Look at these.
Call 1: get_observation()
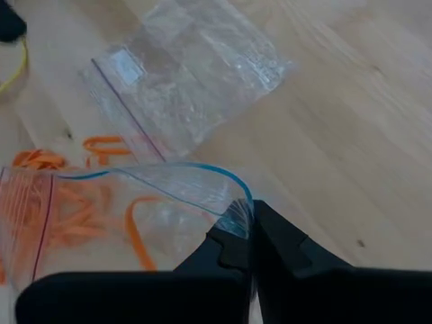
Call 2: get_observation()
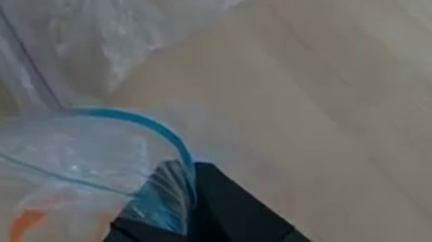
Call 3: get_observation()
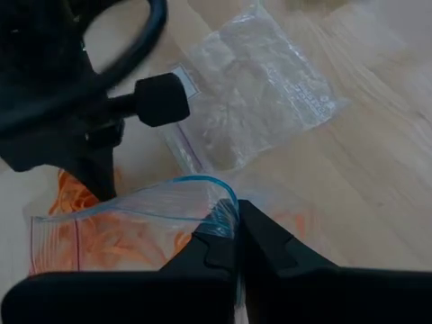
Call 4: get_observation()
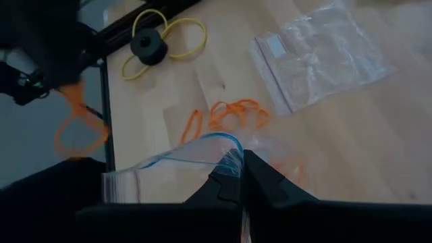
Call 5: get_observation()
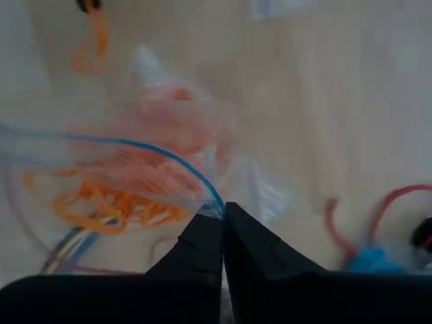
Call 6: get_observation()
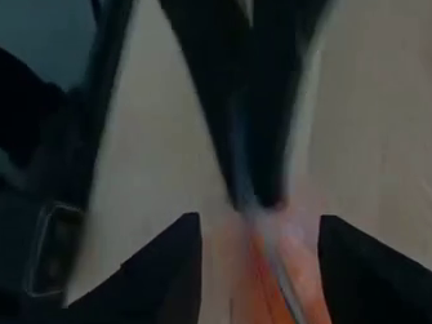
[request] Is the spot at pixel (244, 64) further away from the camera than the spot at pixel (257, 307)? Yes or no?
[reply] no
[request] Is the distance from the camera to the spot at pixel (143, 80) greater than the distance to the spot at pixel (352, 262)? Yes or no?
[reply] yes
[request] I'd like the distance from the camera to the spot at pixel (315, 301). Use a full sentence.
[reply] The estimated depth of the spot at pixel (315, 301) from the camera is 22.9 cm.
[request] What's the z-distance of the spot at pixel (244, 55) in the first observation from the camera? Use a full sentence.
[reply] The camera depth at the spot at pixel (244, 55) in the first observation is 28.4 cm.
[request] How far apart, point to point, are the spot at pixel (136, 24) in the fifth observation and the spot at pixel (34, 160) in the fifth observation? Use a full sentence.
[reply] The straight-line distance between the spot at pixel (136, 24) in the fifth observation and the spot at pixel (34, 160) in the fifth observation is 15.2 cm.
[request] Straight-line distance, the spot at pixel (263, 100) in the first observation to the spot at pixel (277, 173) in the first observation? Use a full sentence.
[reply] Taking depth into account, the spot at pixel (263, 100) in the first observation and the spot at pixel (277, 173) in the first observation are 7.0 cm apart.
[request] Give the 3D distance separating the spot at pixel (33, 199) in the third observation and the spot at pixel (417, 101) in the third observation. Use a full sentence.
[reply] The spot at pixel (33, 199) in the third observation and the spot at pixel (417, 101) in the third observation sit about 40.8 cm from each other.
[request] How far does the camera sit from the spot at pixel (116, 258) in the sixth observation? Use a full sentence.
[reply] Relative to the camera, the spot at pixel (116, 258) in the sixth observation sits at a depth of 23.4 cm.
